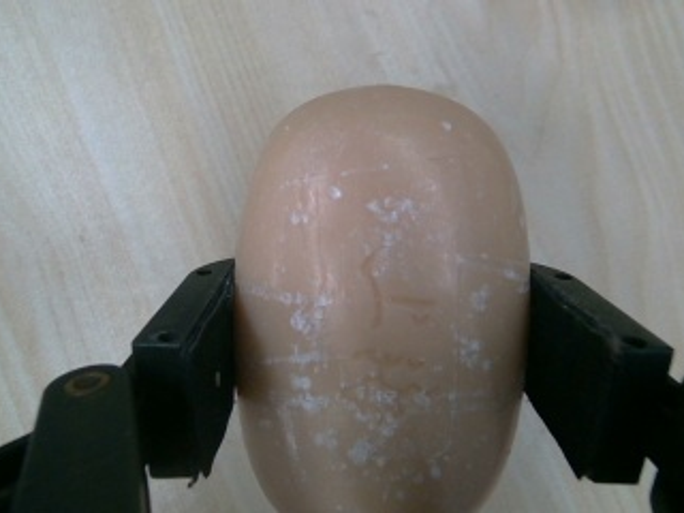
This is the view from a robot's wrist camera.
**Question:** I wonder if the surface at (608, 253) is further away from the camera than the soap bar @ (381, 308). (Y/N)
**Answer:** Y

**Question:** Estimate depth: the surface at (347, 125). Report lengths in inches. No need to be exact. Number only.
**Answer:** 3

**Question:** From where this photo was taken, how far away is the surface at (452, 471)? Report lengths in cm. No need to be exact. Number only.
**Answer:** 8

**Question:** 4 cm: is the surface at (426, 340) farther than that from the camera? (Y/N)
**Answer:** Y

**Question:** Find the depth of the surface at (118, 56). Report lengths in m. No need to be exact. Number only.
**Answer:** 0.14

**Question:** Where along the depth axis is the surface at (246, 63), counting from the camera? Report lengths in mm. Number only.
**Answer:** 142

